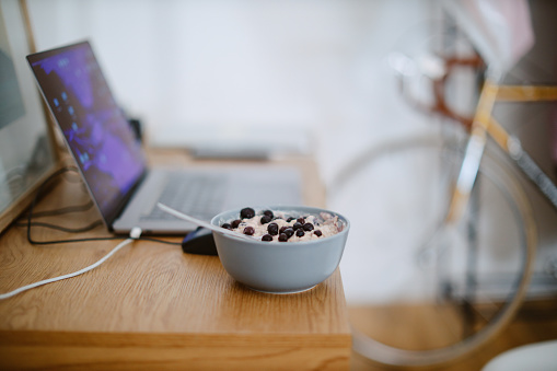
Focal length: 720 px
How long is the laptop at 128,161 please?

roughly 449 mm

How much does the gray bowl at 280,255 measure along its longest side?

roughly 137 mm

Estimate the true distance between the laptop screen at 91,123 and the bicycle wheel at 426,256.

roughly 944 mm

